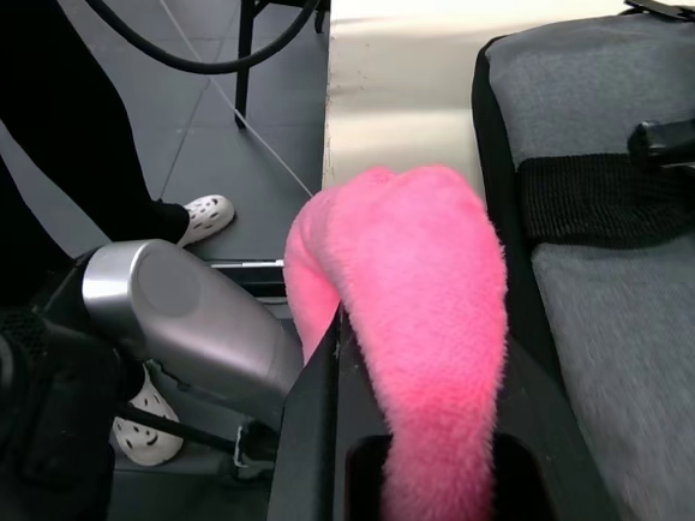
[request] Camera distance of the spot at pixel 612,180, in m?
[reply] I'd estimate 0.143 m.
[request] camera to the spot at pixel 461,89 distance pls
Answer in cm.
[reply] 24.8 cm, roughly.
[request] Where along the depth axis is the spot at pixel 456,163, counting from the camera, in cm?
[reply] Close to 21.6 cm.
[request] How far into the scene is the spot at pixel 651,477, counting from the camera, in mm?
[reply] Roughly 100 mm from the viewpoint.
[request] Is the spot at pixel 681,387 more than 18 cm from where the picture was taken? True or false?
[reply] False.
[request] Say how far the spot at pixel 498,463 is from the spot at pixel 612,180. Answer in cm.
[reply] About 11.6 cm.
